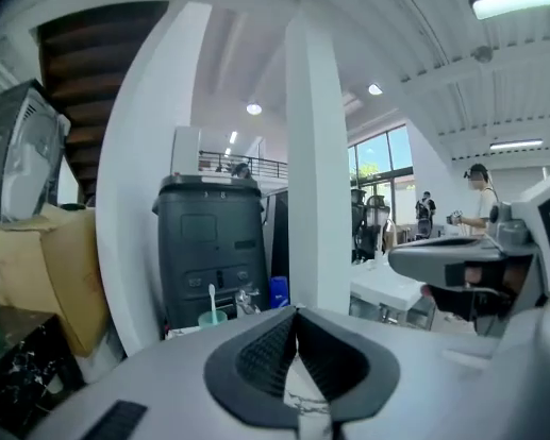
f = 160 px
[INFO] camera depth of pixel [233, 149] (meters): 5.729
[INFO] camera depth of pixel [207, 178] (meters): 0.677
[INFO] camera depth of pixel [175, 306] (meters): 0.651
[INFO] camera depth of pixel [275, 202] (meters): 1.168
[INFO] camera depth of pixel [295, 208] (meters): 0.760
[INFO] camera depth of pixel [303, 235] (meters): 0.697
